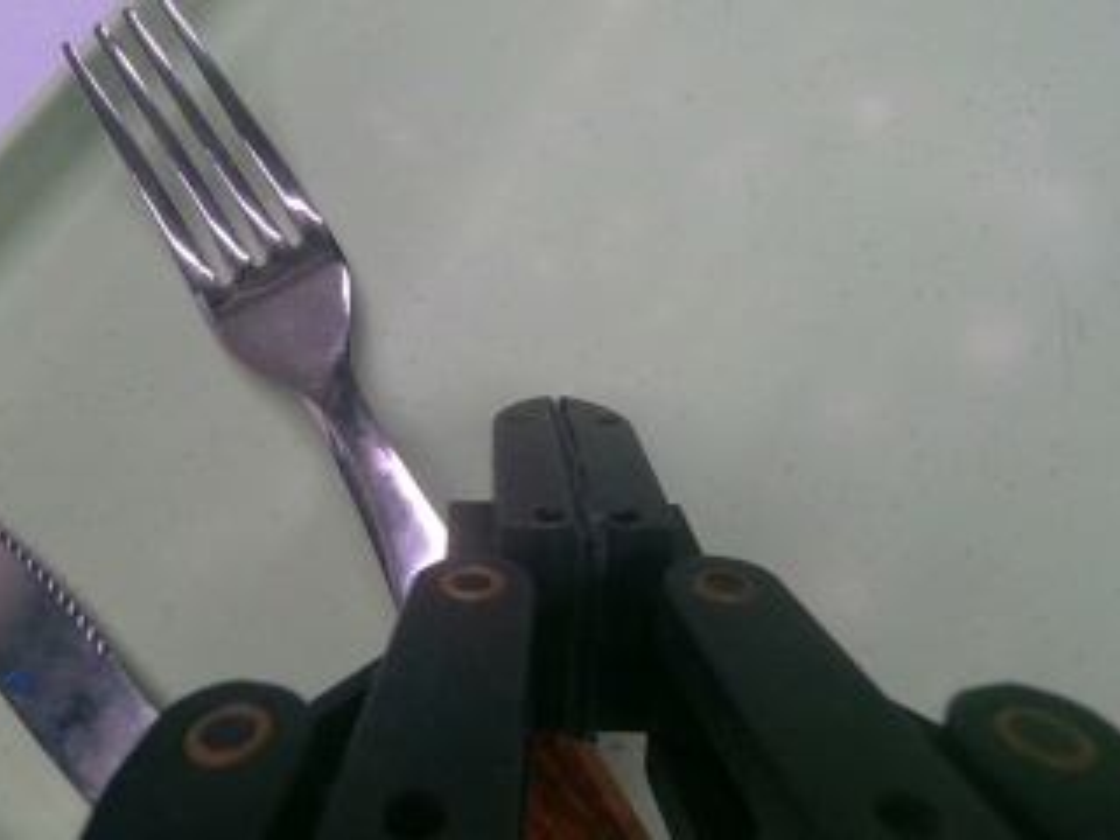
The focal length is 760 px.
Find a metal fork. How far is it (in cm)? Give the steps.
Position in the image: (278, 295)
Edge pixels: (218, 331), (343, 262)
Apparent size = sqrt((343 - 218)^2 + (331 - 262)^2) = 143 px
Actual size: about 2.3 cm
Distance = focal length * actual size / apparent size = 760 * 2.3 / 143 = 12.2 cm
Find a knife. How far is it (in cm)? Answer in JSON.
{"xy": [26, 628], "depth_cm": 11.3}
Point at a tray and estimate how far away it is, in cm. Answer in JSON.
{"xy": [813, 229], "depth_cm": 12.3}
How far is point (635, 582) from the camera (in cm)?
7.5
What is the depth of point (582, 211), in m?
0.12
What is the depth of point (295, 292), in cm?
12.4
